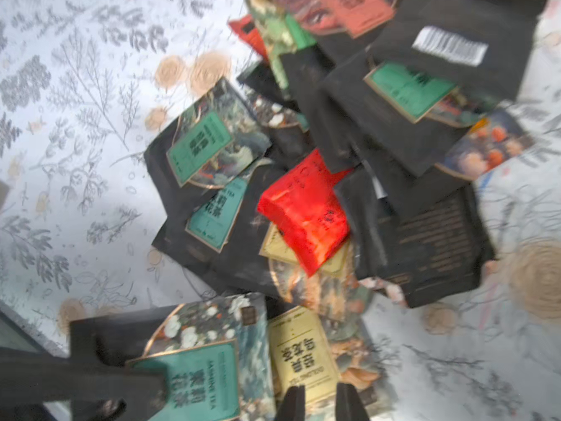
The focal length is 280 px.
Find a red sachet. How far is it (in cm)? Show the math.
Location: (300, 204)
Edges: (288, 171), (343, 240)
Size in the image = √((343 − 288)² + (240 − 171)²) = 88 px
Physical size ≈ 5.1 cm
Depth = focal length × physical size / size in the image = 280 × 5.1 / 88 = 16.2 cm
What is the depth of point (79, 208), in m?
0.241
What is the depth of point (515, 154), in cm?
15.6
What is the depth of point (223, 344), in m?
0.152
